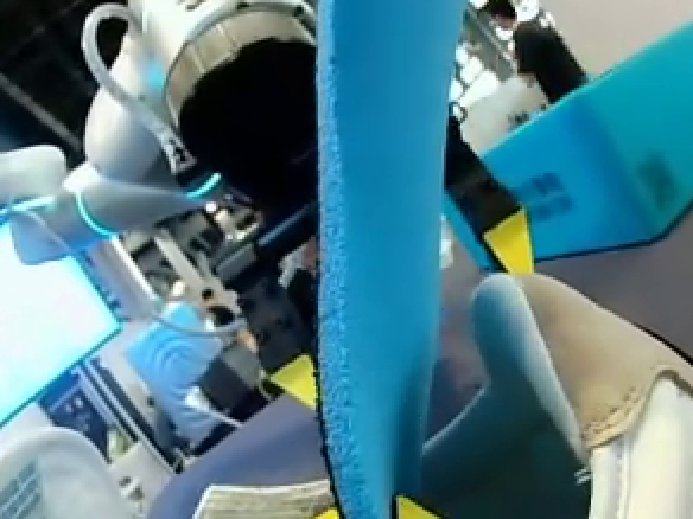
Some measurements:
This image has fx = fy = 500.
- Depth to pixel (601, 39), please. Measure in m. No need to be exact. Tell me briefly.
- Roughly 5.1 metres.
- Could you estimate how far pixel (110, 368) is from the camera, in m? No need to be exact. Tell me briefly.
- Depth: 4.1 metres.
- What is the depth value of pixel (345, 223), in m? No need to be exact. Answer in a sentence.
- It's 0.1 metres away.
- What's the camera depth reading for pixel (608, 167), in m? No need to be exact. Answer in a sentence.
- It's 0.4 metres away.
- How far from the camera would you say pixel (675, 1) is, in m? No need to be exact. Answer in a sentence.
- I'd say 4.1 metres.
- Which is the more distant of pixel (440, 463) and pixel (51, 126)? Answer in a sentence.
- Pixel (51, 126) is further away.
